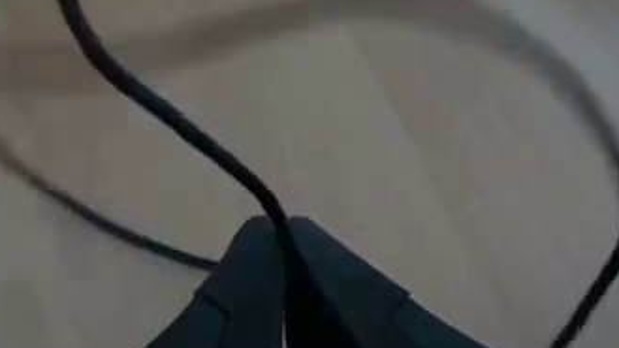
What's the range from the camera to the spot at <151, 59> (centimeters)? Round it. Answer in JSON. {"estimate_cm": 16}
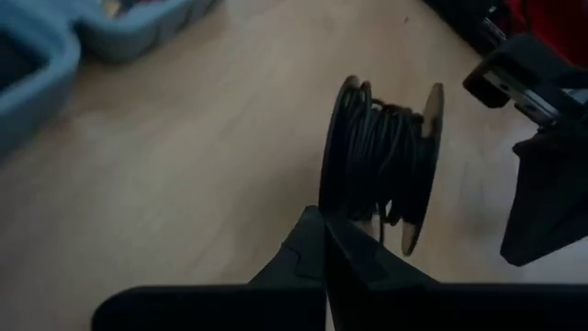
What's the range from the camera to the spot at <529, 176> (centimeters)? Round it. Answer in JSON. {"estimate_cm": 19}
